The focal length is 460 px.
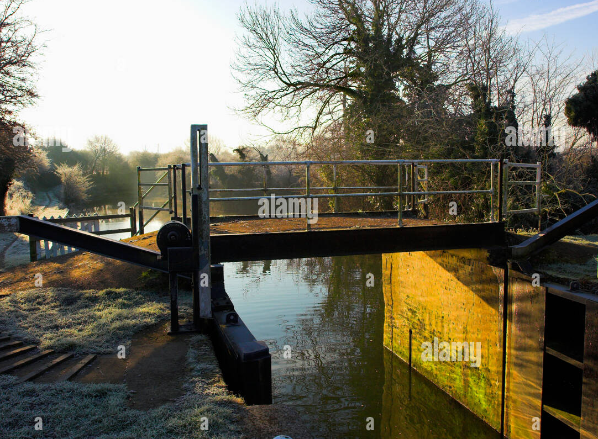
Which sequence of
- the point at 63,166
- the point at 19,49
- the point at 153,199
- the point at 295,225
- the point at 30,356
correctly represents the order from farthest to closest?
the point at 153,199 → the point at 63,166 → the point at 19,49 → the point at 295,225 → the point at 30,356

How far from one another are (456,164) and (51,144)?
51.9 meters

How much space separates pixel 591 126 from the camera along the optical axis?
18468 millimetres

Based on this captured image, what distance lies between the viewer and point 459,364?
10.2 meters

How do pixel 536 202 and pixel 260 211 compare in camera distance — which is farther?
pixel 260 211

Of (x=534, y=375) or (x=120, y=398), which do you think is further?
(x=534, y=375)

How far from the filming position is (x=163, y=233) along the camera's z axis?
21.3 ft

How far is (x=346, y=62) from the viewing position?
2246cm

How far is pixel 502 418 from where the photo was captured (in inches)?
350

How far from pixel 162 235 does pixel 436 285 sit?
700 centimetres

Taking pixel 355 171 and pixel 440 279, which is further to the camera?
pixel 355 171

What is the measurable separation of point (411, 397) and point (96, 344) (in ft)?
25.5

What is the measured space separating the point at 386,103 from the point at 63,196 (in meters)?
30.7

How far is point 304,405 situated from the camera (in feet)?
33.6

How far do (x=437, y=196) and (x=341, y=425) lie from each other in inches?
364

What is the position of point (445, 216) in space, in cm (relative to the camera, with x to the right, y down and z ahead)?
(505, -10, 1591)

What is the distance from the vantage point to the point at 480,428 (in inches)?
368

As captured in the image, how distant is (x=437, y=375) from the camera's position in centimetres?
1096

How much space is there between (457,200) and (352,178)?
715 centimetres

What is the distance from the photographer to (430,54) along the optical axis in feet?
66.8

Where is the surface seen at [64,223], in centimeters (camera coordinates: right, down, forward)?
(-852, 15, 1643)

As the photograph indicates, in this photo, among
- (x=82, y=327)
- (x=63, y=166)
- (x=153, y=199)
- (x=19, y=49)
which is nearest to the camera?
(x=82, y=327)

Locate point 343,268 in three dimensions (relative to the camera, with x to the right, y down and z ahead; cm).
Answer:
(229, 255, 2363)
